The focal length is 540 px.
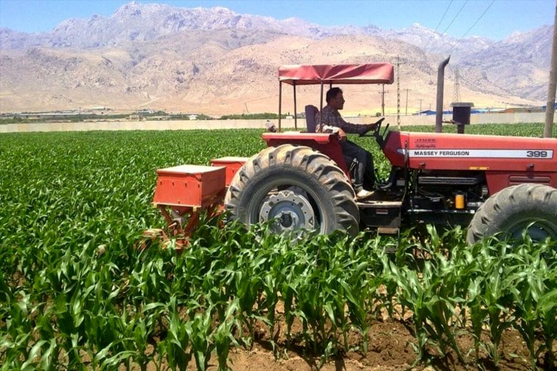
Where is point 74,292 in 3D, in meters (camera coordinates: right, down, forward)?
(-1.58, 0.83, 4.20)

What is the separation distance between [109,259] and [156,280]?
0.78m

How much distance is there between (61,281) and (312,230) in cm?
249

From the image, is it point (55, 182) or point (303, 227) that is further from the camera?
point (55, 182)

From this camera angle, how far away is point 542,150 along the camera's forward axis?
6027 mm

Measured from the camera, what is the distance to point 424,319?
157 inches

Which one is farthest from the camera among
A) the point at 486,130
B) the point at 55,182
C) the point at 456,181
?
the point at 486,130

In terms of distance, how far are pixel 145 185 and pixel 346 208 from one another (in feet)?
18.7

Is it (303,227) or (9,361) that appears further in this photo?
(303,227)

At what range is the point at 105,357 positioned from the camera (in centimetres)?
362

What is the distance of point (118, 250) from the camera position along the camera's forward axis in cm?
523

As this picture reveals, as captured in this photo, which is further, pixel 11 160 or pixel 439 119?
pixel 11 160

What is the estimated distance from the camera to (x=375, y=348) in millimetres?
4273

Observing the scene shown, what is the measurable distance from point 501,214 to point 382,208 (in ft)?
4.11

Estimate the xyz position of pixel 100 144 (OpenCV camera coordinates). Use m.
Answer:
(-9.09, -2.10, 27.67)

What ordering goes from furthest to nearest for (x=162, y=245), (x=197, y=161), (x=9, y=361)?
(x=197, y=161), (x=162, y=245), (x=9, y=361)

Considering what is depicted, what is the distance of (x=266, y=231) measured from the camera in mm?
5445

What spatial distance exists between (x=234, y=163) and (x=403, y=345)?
4129 millimetres

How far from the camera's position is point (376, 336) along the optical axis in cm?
438

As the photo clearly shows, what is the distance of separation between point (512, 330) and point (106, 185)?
8.10 meters

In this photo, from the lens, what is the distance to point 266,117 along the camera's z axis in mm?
69812

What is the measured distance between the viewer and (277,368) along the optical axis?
405 cm

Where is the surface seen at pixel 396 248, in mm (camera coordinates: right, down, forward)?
(1262, 679, 5809)
